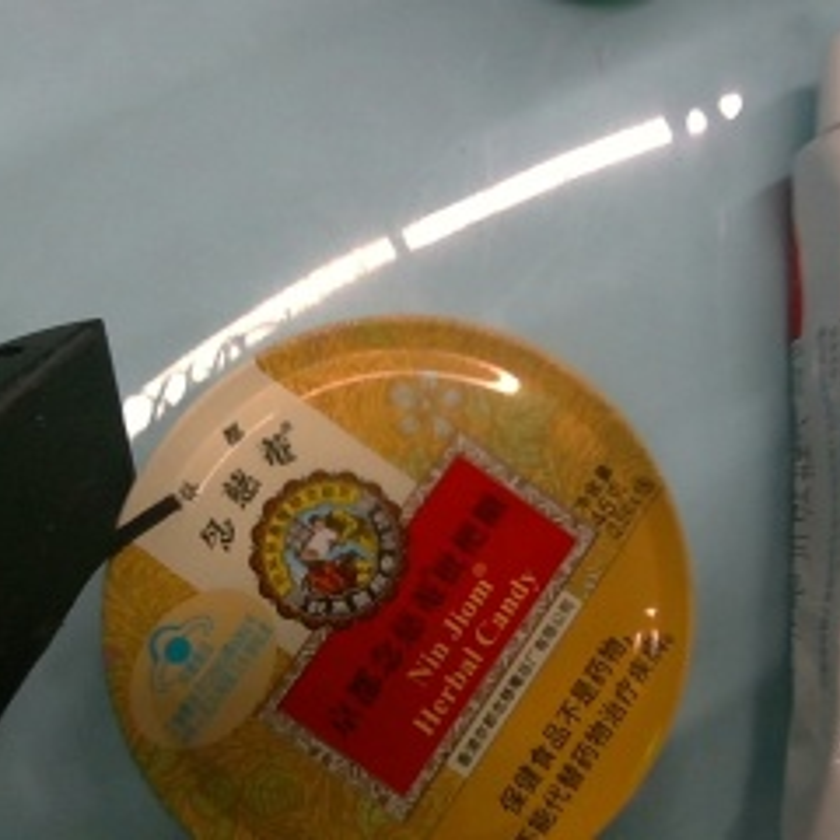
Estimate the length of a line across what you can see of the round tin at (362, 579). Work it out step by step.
Real span ≈ 6.9 cm
Endpoints: (106, 579), (687, 579)
Span in the image = 687 - 106 = 581 px
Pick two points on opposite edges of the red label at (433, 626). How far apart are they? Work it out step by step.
Real span ≈ 3.6 cm
Endpoints: (340, 755), (525, 500)
Span in the image = √((525 - 340)² + (755 - 500)²) = 315 px
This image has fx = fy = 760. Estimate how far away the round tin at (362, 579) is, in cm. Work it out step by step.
Distance from the camera = focal length · real span / span in the image = 760 · 6.9 / 581 = 9.0 cm
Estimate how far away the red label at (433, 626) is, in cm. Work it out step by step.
Distance from the camera = focal length · real span / span in the image = 760 · 3.6 / 315 = 8.7 cm
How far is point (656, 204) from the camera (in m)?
0.123
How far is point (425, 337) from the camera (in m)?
0.093
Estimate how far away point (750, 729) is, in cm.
11.6
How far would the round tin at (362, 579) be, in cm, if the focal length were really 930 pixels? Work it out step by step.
Distance from the camera = focal length · real span / span in the image = 930 · 6.9 / 581 = 11.0 cm
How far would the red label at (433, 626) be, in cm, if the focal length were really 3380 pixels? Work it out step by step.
Distance from the camera = focal length · real span / span in the image = 3380 · 3.6 / 315 = 38.6 cm
